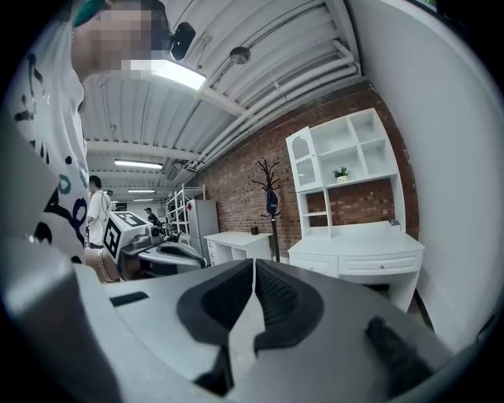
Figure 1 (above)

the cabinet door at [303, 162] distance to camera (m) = 1.17
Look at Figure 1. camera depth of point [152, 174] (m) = 3.67
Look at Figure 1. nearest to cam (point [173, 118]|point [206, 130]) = point [173, 118]
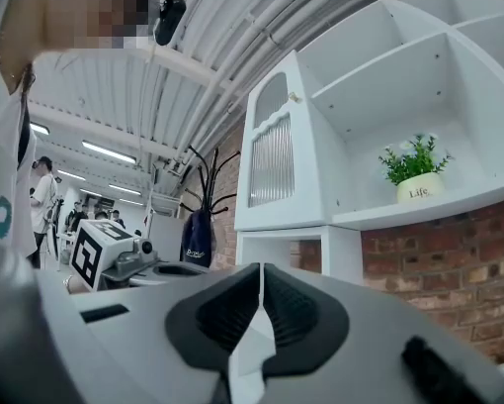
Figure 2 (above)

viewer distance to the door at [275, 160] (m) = 0.38
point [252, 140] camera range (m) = 0.50
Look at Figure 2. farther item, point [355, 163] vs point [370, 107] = point [355, 163]
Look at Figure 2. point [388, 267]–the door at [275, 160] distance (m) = 0.47
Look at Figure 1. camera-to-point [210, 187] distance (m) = 3.15
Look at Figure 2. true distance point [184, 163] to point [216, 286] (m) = 2.94
